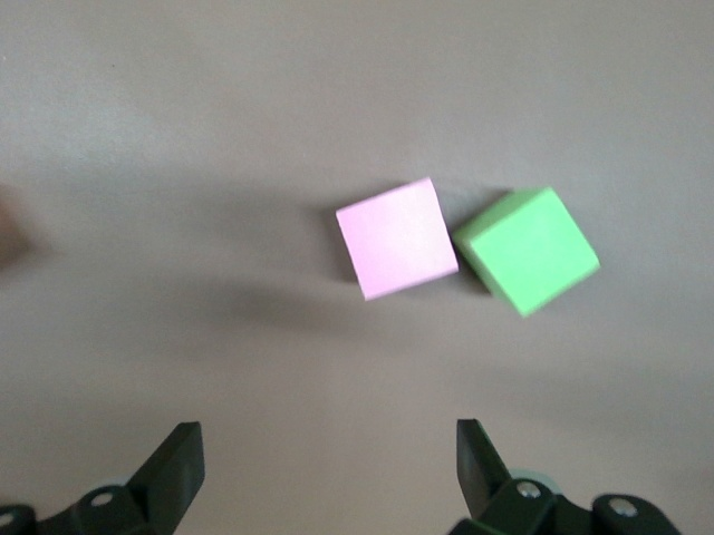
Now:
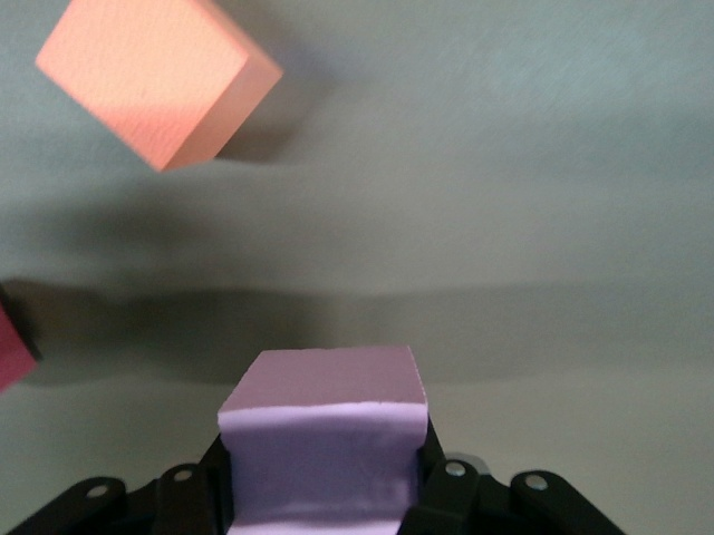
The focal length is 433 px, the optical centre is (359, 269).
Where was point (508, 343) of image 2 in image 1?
[125, 448]
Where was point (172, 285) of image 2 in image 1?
out of view
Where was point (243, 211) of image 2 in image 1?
out of view
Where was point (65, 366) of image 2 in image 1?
out of view
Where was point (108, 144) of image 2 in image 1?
out of view
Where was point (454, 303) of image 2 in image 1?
[89, 409]
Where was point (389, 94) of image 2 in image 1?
[60, 261]
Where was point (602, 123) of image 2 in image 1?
[194, 310]
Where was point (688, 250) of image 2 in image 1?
[251, 406]
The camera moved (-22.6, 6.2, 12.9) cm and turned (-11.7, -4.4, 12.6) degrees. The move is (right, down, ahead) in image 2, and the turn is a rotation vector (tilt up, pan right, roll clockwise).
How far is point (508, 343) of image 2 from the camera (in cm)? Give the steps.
In image 1: (125, 448)
Lens distortion: small
Without the rotation = (125, 448) rotated by (11.7, 4.4, -12.6) degrees = (211, 385)
Shift in x = 211 − 508 = -297 px
Pixels from centre = 211 − 359 = -148 px
Depth = (focal length × move right − pixels from centre × move ahead) / shift = (433 × (-22.6) − (-148) × 12.9) / (-297) = (-9785.8 − (-1909.2)) / (-297) = -7876.6 / (-297) = 26.5 cm
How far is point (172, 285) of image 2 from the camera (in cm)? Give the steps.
In image 1: out of view, so can't triangulate
Depth ≈ 25.6 cm
